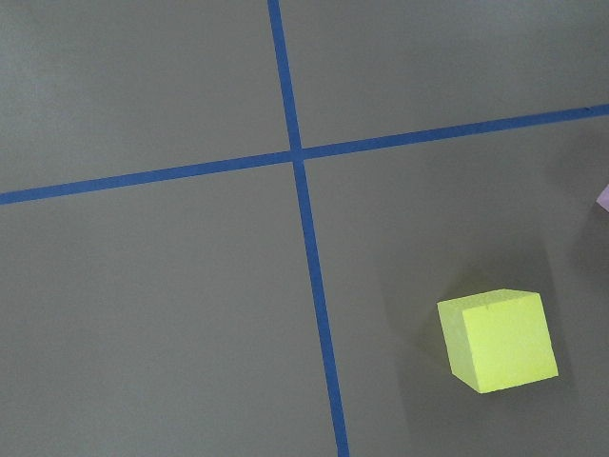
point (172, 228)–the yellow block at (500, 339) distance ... 28 centimeters
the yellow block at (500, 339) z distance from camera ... 32 centimeters
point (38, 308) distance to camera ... 38 centimeters
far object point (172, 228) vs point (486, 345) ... Point (172, 228)
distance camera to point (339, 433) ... 38 centimeters
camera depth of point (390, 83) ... 40 centimeters
